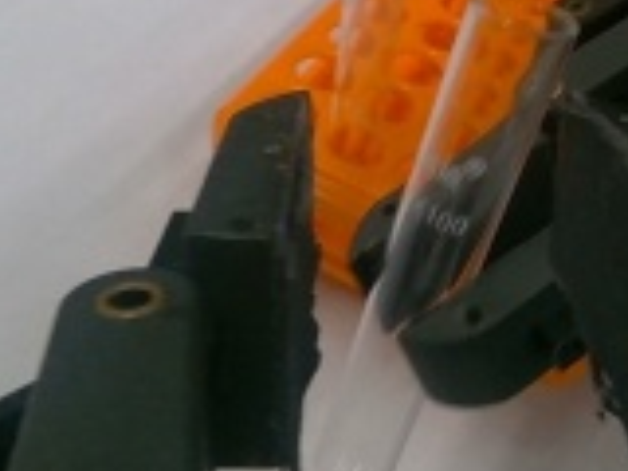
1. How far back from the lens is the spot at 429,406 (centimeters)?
25cm
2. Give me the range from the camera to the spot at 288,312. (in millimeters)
79mm
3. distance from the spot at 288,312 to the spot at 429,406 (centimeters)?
18cm
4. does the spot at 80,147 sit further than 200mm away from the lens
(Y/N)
Y
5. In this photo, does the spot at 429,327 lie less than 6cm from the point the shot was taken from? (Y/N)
N
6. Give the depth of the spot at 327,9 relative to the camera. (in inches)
11in
